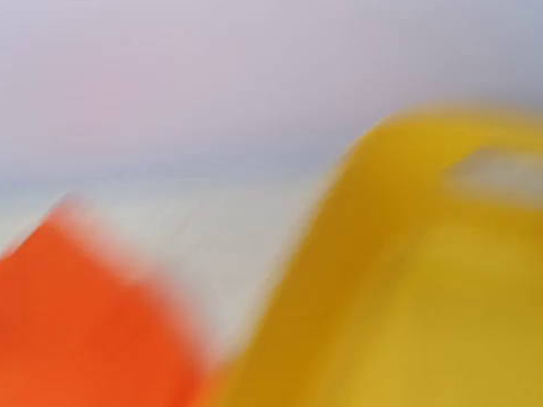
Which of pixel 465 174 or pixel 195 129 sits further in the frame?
pixel 195 129

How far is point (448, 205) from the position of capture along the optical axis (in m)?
0.42

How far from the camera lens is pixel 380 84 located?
46.3cm

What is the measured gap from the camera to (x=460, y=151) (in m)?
0.40

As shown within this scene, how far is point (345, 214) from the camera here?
0.39 m

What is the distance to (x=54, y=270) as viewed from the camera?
1.757 ft

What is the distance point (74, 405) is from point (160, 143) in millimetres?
245

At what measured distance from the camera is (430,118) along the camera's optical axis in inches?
15.25

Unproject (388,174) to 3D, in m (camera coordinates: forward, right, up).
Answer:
(0.413, 0.085, 0.021)

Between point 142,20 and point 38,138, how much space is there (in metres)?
0.18

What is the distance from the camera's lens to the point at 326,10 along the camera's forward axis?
0.42 m

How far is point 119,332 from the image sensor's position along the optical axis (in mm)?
469

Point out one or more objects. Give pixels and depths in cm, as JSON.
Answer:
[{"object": "shirt", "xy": [41, 374], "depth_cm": 45.6}, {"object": "basket", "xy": [444, 341], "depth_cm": 39.6}]

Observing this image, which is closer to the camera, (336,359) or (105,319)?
(336,359)

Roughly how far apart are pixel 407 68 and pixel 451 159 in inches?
3.63

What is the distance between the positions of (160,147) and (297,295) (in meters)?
0.24

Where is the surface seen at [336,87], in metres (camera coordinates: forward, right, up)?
(0.468, 0.054, 0.096)

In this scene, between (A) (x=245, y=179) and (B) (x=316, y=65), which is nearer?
(B) (x=316, y=65)
